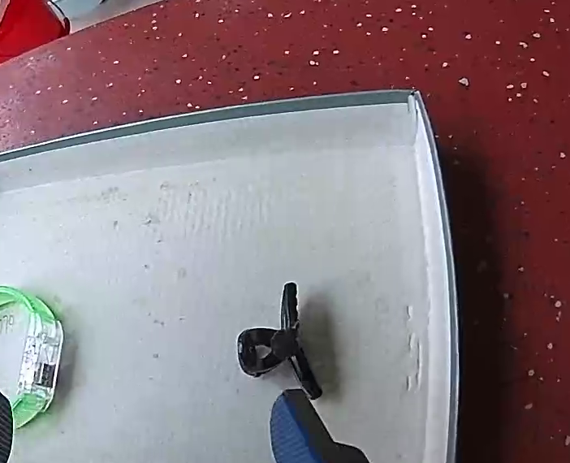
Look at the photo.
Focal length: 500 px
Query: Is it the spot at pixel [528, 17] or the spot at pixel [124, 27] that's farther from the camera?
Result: the spot at pixel [124, 27]
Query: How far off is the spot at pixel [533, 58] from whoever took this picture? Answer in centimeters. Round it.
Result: ~23 centimeters
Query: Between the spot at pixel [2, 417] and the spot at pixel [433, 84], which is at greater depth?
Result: the spot at pixel [433, 84]
